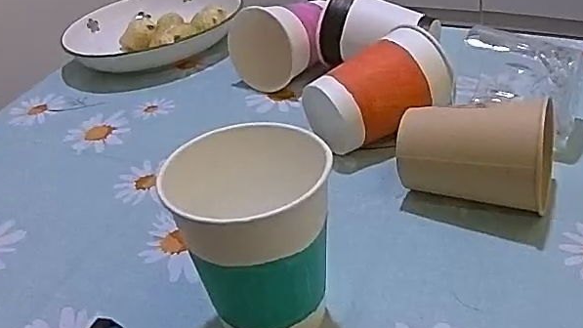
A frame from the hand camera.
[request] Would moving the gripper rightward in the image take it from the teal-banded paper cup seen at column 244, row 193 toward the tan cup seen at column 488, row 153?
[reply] Yes.
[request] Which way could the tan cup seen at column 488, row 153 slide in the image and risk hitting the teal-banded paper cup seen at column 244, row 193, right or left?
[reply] Left.
